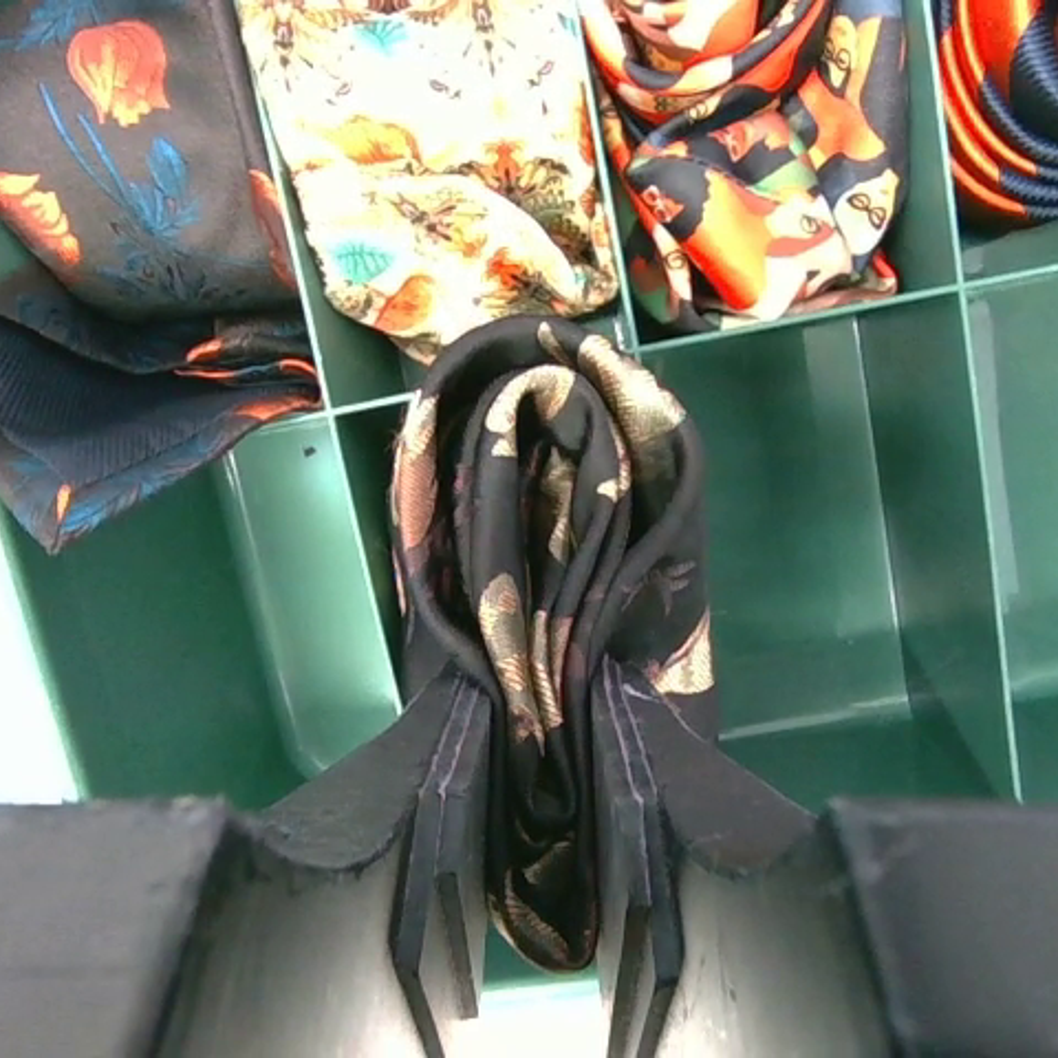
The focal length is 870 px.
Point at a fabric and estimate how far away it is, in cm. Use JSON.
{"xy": [547, 463], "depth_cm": 12.5}
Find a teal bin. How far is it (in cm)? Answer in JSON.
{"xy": [984, 474], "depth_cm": 16.3}
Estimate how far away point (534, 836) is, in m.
0.11
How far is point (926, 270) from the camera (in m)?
0.17
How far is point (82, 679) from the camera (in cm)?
17.6
